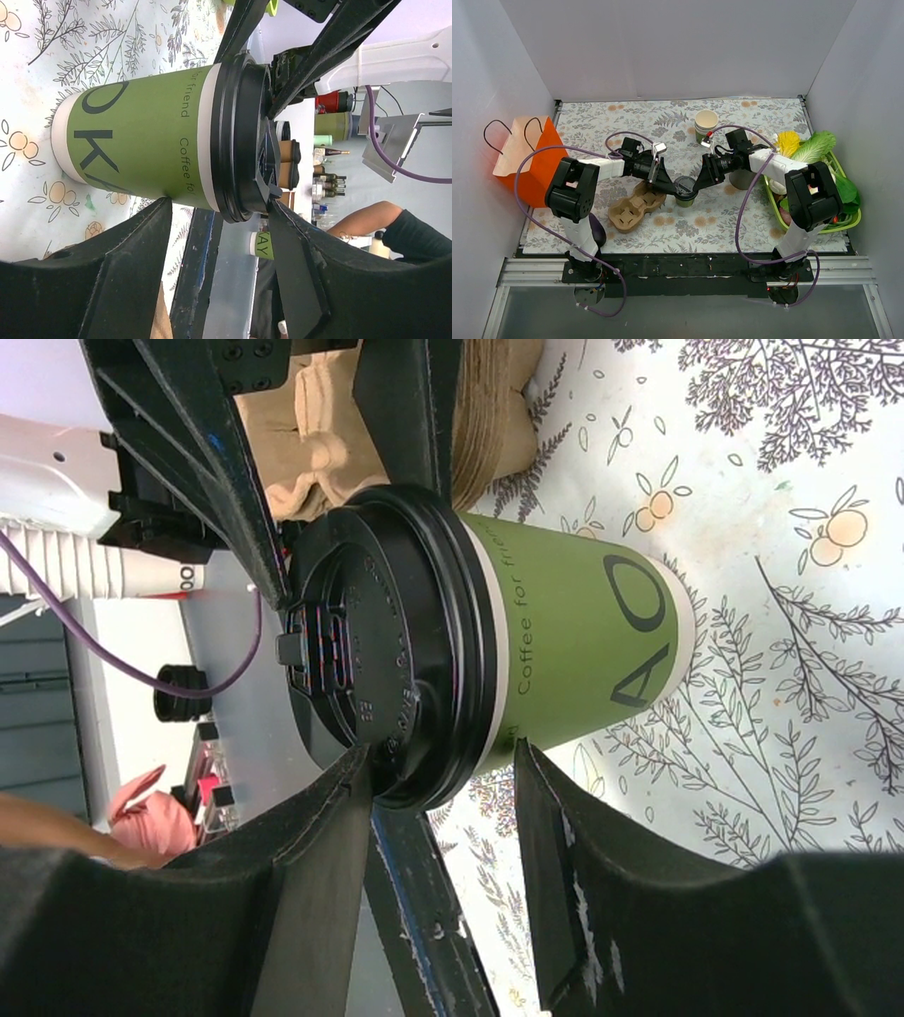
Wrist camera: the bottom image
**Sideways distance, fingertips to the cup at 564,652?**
right: 3.1 cm

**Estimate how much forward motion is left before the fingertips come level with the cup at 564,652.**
2.0 cm

